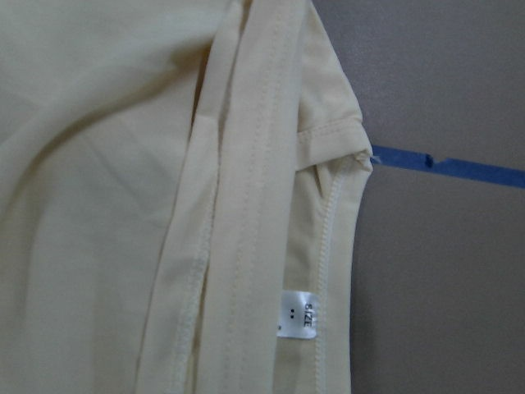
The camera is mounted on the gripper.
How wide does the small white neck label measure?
~1.6 centimetres
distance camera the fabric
~16.7 centimetres
